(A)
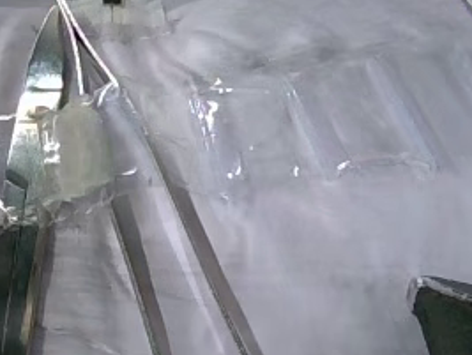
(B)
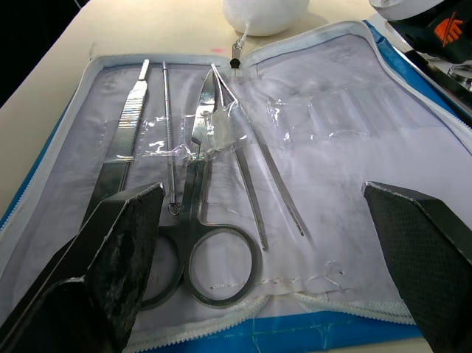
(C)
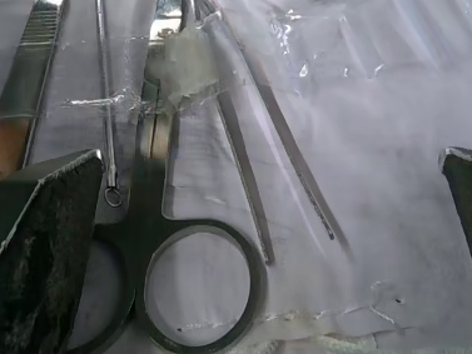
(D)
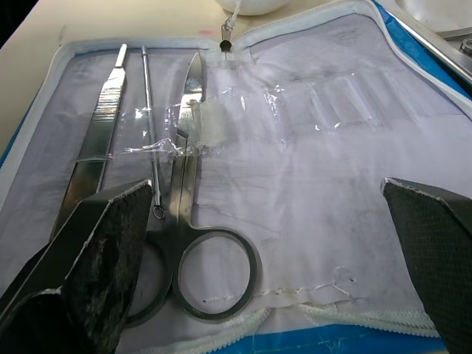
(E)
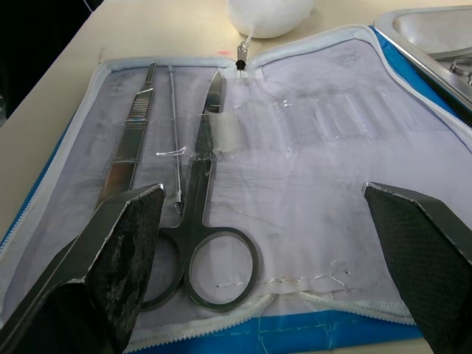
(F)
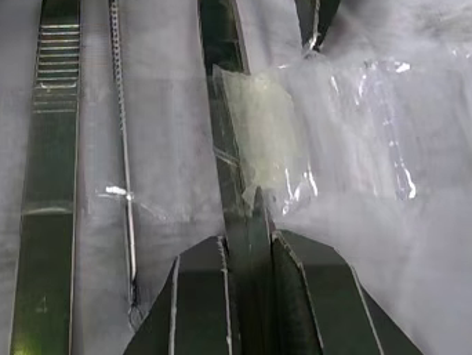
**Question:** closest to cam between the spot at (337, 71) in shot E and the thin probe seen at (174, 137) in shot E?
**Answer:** The thin probe seen at (174, 137) in shot E, it seems.

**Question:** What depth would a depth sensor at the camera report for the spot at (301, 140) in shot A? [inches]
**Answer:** Roughly 5.3 inches from the viewpoint.

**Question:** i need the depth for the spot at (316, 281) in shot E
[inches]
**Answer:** I'd say 3.3 inches.

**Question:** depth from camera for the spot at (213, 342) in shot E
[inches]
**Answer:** Approximately 3.0 inches.

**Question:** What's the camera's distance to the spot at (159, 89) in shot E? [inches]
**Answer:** I'd say 6.1 inches.

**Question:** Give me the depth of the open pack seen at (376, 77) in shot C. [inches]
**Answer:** 4.8 inches, roughly.

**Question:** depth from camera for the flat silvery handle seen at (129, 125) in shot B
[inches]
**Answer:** I'd say 5.1 inches.

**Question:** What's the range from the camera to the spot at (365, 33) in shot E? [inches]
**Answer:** Around 6.8 inches.

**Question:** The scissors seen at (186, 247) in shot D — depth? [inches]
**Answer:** I'd say 3.7 inches.

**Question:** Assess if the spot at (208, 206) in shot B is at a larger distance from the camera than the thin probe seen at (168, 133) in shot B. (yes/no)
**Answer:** No.

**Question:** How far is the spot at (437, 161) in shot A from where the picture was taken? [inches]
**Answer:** 5.2 inches from the camera.

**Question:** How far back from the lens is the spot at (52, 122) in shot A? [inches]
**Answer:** Maybe 5.1 inches.

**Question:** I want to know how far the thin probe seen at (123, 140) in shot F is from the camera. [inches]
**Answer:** Looks like 4.3 inches.

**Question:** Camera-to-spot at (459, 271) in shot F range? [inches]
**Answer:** That's 4.3 inches.

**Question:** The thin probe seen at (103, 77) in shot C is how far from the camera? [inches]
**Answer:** Looks like 4.7 inches.

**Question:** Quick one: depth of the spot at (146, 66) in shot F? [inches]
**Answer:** Estimated at 4.7 inches.

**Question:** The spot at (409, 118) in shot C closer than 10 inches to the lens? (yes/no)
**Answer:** Yes.

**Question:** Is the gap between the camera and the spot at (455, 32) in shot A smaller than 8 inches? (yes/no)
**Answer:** Yes.

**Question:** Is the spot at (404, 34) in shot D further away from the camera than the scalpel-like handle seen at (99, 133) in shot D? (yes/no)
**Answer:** Yes.

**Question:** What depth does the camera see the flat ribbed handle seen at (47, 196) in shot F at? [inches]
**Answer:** Roughly 4.0 inches.

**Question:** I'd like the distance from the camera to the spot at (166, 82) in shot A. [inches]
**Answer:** Roughly 5.6 inches from the viewpoint.

